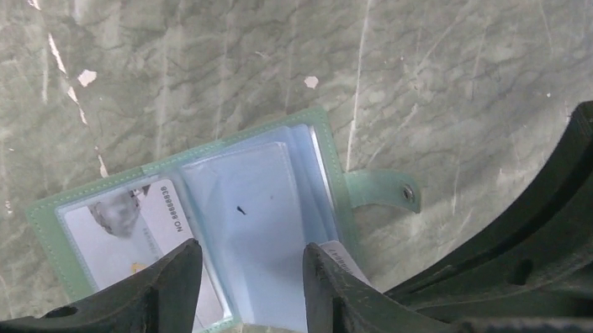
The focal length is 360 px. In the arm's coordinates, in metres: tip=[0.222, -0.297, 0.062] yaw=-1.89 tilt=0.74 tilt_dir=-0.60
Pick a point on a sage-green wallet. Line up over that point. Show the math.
Sage-green wallet: pixel (253, 193)
Spot straight below the gripper: (233, 219)
Error right in the image ≈ 0.011 m
Error up in the image ≈ 0.014 m
Image right, in the arm's axes = (cos(yaw), sin(yaw)) = (cos(-1.89), sin(-1.89)) = (-0.314, -0.949)
Image up, in the arm's axes = (-sin(yaw), cos(yaw)) = (0.949, -0.314)
Move = error right × image right + error up × image up = 0.011 × (-0.314, -0.949) + 0.014 × (0.949, -0.314) = (0.010, -0.015) m
Target = tip + move = (0.222, -0.297) + (0.010, -0.015) = (0.232, -0.312) m
Distance to move = √(0.010² + (-0.015)²) = 0.018 m
Lined up to begin with (within 0.02 m)? 0.018 < 0.02, so yes
